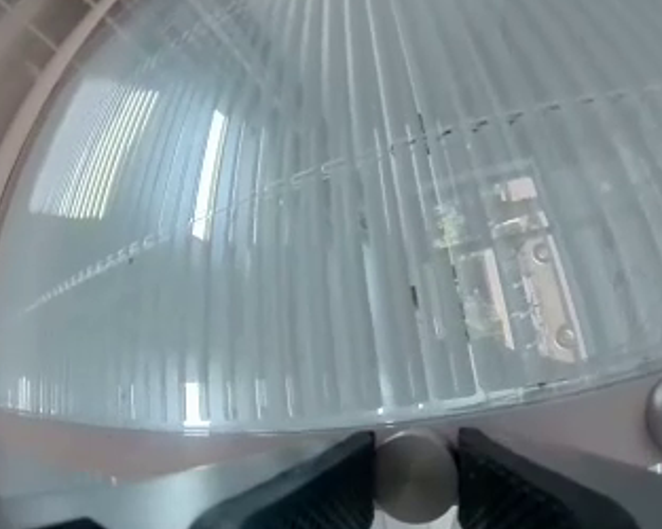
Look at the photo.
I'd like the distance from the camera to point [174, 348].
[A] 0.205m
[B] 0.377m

A

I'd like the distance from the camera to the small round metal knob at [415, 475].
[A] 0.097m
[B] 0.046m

A

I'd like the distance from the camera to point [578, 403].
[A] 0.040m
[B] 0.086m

B

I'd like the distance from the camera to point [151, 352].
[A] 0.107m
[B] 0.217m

B

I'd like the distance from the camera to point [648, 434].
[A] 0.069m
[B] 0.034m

A

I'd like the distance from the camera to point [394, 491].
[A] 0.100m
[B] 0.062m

A

